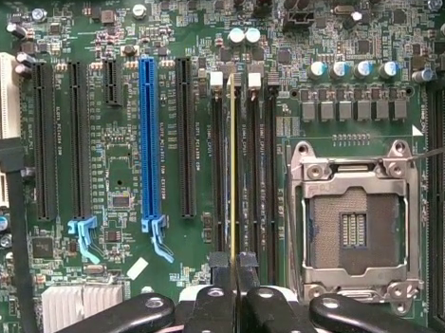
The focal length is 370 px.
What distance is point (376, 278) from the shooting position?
0.218 m

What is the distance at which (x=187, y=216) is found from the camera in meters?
0.213

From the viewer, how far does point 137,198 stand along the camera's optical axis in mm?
219

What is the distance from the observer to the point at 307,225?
0.218 meters

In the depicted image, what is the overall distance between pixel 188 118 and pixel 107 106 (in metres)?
0.048

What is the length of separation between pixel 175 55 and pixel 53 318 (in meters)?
0.167

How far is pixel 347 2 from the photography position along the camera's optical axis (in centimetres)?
21.3

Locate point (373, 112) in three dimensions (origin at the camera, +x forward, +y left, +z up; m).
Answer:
(0.215, -0.086, 0.031)

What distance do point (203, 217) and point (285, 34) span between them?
4.58 inches

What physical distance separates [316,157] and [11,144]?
0.169 m

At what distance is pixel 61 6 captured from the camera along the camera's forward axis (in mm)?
211

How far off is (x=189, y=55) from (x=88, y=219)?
11.2 cm

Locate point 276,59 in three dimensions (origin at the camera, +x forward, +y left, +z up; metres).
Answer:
(0.214, -0.031, 0.062)

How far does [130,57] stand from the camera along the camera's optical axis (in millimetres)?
213

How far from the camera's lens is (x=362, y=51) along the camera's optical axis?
214mm

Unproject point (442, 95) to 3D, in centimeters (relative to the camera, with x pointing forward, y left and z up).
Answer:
(21.4, -12.6, 4.1)

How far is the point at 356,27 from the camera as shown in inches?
8.41
